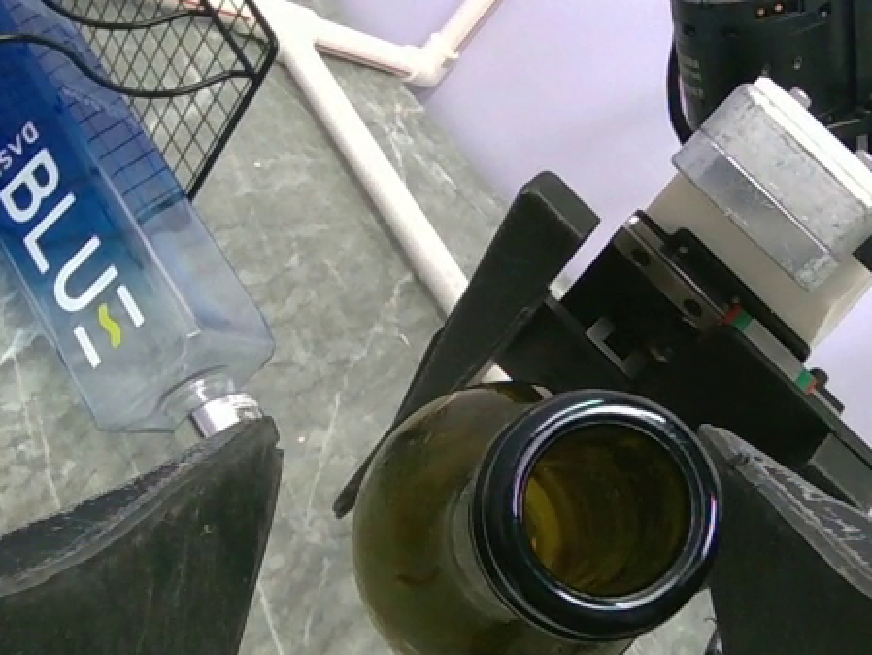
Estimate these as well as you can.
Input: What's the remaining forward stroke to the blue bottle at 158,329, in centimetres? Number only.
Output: 11.9
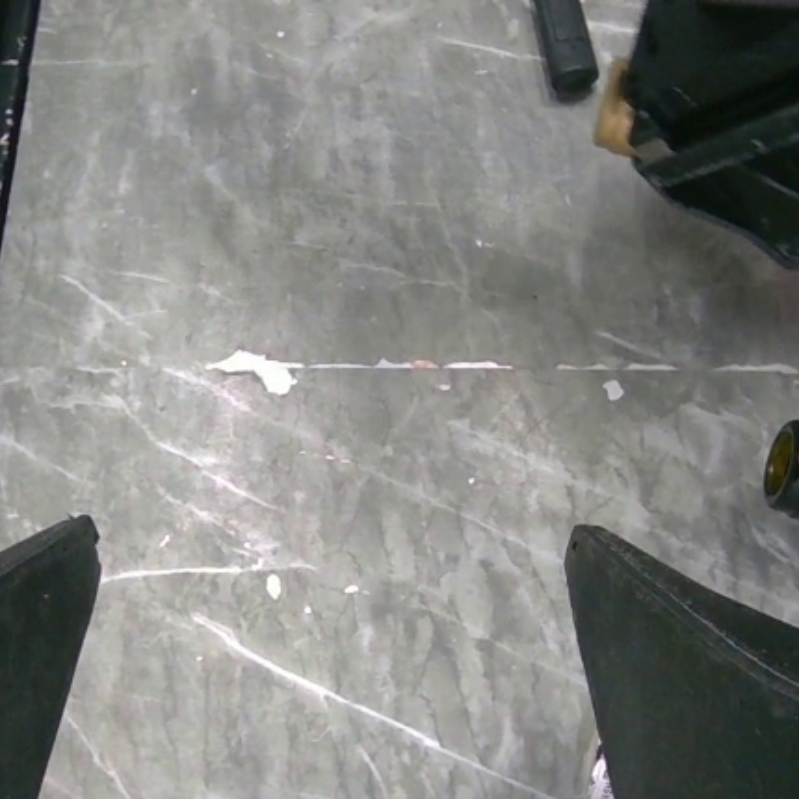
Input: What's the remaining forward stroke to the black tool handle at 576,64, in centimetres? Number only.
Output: 22.8
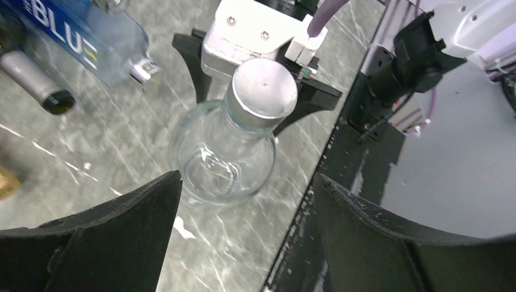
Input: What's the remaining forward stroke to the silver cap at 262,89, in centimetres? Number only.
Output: 1.7
